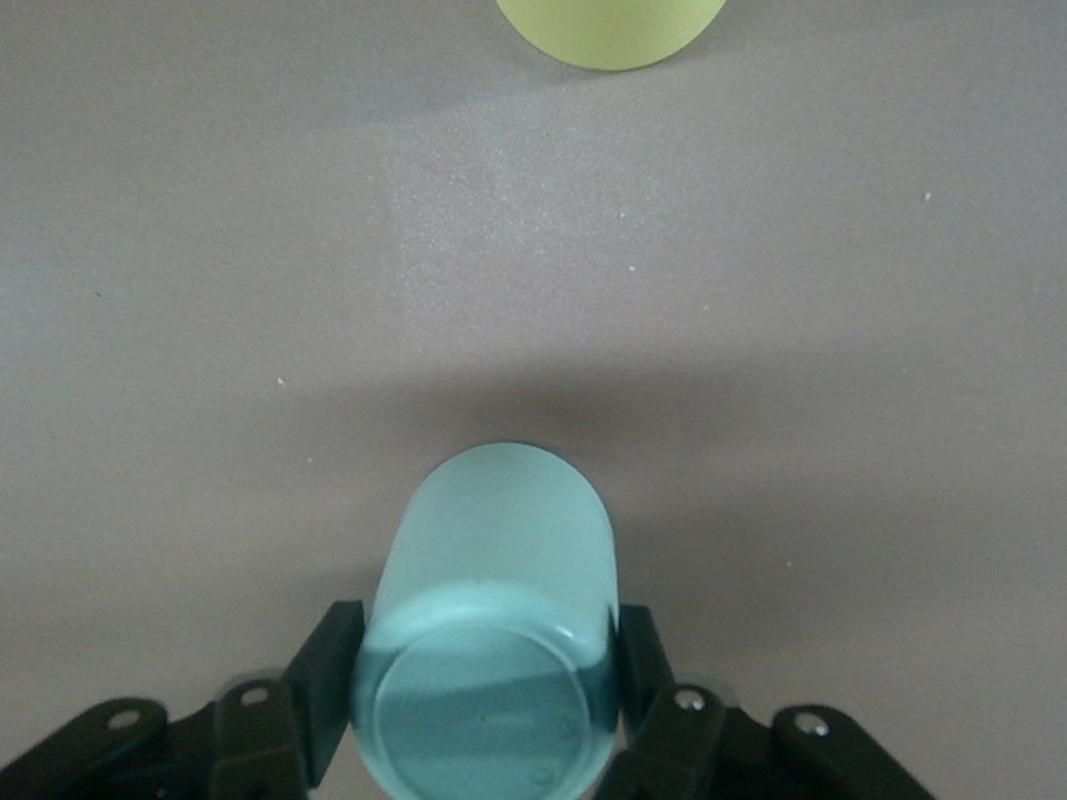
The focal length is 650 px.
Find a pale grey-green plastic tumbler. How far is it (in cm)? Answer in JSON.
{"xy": [487, 695], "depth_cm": 12.9}
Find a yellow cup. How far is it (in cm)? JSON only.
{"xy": [597, 34], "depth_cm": 17.4}
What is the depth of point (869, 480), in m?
0.202
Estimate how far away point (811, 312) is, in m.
0.195
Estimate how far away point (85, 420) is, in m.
0.207
